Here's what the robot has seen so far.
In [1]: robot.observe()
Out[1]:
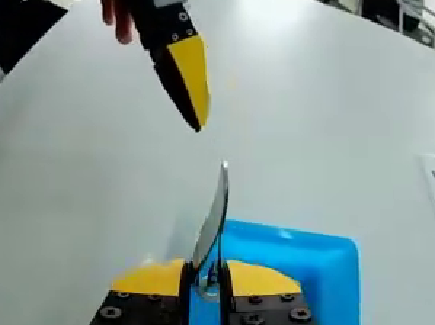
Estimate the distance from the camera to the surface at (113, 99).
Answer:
Approx. 12.8 in.
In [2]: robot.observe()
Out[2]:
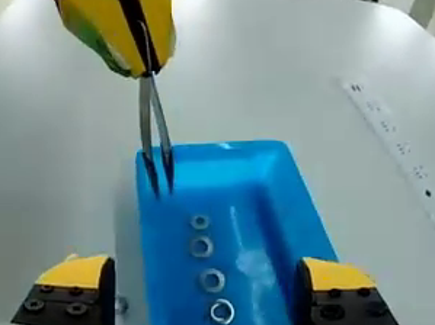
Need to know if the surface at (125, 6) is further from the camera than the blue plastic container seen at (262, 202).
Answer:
No.
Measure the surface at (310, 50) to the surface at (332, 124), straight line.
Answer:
Approx. 7.5 in.
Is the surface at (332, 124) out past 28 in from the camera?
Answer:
No.
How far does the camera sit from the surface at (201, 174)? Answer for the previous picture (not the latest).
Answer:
Approx. 11.5 in.
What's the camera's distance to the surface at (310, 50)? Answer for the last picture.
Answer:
Approx. 19.1 in.
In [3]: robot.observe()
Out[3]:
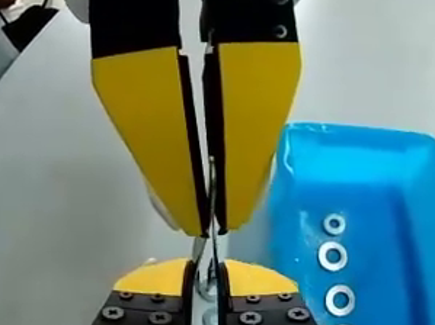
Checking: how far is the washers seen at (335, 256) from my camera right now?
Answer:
Approx. 6.9 in.
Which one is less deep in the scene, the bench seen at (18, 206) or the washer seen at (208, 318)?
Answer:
The washer.
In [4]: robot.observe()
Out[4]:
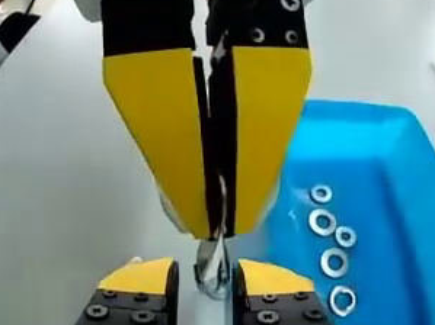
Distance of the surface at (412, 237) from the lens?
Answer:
Approx. 7.1 in.
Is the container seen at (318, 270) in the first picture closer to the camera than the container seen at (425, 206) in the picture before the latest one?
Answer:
No.
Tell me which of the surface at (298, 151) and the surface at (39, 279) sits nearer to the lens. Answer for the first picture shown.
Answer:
The surface at (39, 279).
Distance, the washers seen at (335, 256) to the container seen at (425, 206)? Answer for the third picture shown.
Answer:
Approx. 2.9 in.
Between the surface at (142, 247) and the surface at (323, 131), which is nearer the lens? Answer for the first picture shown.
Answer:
The surface at (142, 247).
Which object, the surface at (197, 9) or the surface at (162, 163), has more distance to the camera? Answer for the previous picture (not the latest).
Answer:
The surface at (197, 9).
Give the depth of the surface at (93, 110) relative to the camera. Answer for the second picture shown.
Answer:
Approx. 12.4 in.
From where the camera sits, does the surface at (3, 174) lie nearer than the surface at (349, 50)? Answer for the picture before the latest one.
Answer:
Yes.
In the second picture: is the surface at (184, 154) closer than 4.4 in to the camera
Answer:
No.
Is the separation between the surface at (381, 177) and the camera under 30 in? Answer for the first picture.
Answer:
Yes.
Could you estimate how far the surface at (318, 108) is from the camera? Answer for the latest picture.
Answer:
Approx. 7.6 in.
